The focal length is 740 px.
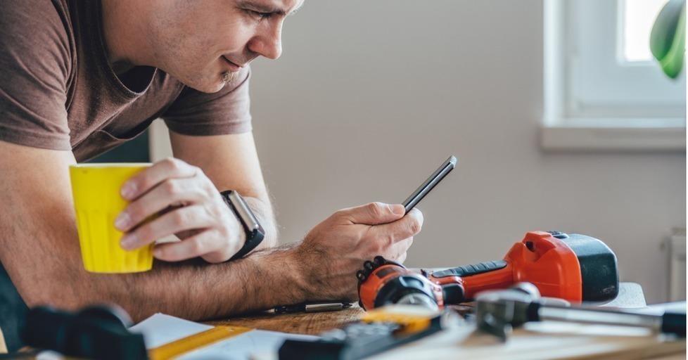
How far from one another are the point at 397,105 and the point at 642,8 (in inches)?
26.8

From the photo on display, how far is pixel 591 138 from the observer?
5.70 feet

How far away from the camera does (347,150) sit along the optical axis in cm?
185

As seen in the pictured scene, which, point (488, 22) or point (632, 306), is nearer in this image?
point (632, 306)

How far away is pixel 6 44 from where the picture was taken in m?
0.94

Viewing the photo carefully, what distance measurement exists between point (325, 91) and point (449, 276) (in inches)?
41.5

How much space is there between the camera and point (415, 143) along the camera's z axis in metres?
1.82

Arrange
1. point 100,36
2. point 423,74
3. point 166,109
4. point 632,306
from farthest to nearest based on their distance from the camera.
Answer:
point 423,74 → point 166,109 → point 100,36 → point 632,306

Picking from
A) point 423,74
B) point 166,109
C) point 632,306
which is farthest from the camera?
point 423,74

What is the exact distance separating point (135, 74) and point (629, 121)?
1.13 meters

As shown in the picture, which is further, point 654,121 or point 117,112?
point 654,121

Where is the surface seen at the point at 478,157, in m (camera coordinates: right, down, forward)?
(0.33, -0.06, 1.79)

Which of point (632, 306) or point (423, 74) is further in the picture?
point (423, 74)

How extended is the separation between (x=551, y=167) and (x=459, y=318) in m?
1.15

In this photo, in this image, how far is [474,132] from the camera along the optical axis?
1785mm

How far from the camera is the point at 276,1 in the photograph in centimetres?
113

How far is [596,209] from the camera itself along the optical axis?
5.81ft

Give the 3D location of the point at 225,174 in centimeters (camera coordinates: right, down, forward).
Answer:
(-23, -1, 145)

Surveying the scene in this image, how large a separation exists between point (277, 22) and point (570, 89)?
3.19 ft

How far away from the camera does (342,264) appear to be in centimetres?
98

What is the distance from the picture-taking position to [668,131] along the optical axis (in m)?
1.70

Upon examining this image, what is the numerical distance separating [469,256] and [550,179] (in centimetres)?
27

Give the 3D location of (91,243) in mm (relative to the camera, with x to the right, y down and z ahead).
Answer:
(-256, 64, 747)
